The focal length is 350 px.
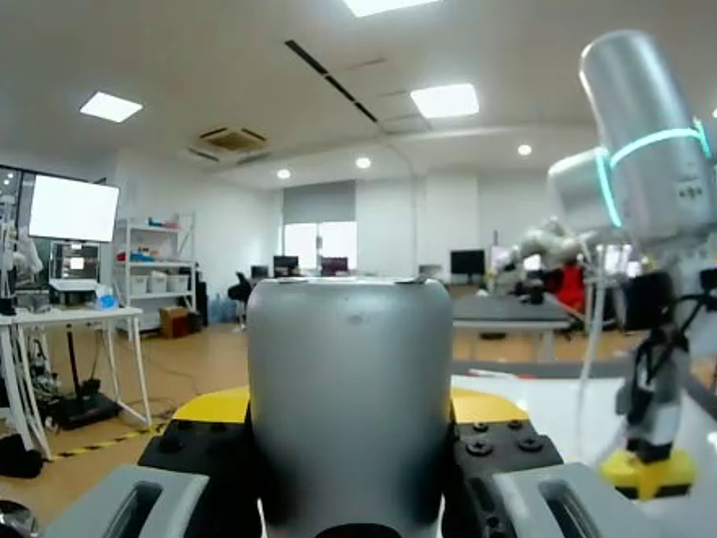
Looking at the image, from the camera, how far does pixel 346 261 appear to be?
5.461m

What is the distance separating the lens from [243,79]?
102.93 inches

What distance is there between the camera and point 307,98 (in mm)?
3092

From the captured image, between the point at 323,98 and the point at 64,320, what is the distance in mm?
2925

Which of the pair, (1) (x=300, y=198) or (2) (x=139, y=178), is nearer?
(2) (x=139, y=178)

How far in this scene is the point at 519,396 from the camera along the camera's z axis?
0.568 metres

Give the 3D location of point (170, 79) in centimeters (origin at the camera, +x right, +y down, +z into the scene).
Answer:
(-169.8, -166.7, 241.3)

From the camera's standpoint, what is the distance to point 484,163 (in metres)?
4.659

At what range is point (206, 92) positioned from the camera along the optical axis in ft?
9.003

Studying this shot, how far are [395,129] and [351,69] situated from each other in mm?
1424

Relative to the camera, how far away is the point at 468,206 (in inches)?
188.02

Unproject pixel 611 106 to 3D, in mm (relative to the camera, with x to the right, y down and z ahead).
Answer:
(213, -130, 207)

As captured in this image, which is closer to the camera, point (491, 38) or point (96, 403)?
point (96, 403)

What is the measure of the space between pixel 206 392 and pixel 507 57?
360.7 cm

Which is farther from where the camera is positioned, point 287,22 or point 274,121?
point 274,121

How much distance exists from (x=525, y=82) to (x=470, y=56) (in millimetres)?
716

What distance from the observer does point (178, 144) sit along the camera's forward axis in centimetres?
398.1
